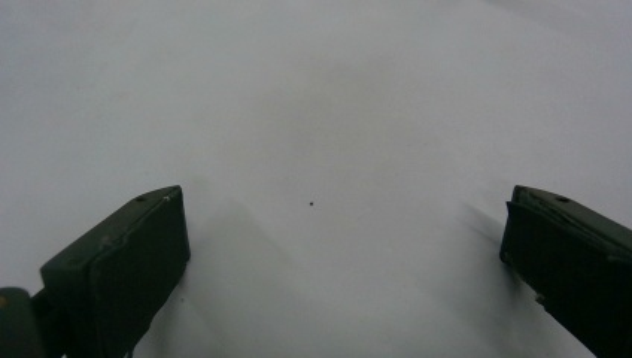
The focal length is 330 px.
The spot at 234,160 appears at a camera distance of 11cm.
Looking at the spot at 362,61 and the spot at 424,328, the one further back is the spot at 362,61.
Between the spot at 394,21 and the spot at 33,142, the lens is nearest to the spot at 33,142.
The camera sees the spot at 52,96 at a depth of 12cm.
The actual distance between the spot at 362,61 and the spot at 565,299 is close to 10cm.
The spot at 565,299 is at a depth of 7cm.
